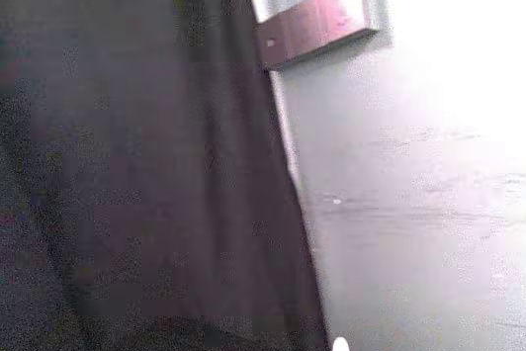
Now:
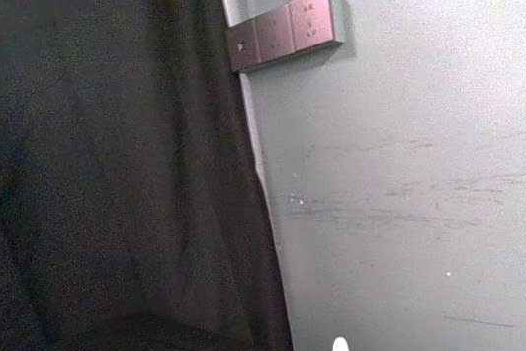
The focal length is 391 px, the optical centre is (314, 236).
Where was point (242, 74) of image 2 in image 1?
[273, 71]
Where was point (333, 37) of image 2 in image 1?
[366, 25]
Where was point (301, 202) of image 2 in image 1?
[336, 201]
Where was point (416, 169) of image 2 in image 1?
[459, 163]
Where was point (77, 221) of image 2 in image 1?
[113, 226]
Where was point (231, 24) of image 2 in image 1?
[261, 20]
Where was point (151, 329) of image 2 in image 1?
[186, 333]
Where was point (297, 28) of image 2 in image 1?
[327, 18]
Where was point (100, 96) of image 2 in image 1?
[132, 100]
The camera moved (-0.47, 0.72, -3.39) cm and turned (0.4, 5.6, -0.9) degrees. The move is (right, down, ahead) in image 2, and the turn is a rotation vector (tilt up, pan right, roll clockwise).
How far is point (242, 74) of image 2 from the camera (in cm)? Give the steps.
Same point in image 1: (273, 71)
Lens distortion: small
Without the rotation = (273, 71) rotated by (-0.4, -5.6, 0.9) degrees = (237, 71)
Shift in x = 237 − 242 = -5 px, too small to triangulate
Depth by eye ≈ 84.7 cm
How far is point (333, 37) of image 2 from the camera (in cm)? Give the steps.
Same point in image 1: (366, 25)
Lens distortion: small
Without the rotation = (366, 25) rotated by (-0.4, -5.6, 0.9) degrees = (331, 31)
Shift in y = 31 − 37 = -6 px, too small to triangulate
Depth by eye ≈ 67.9 cm
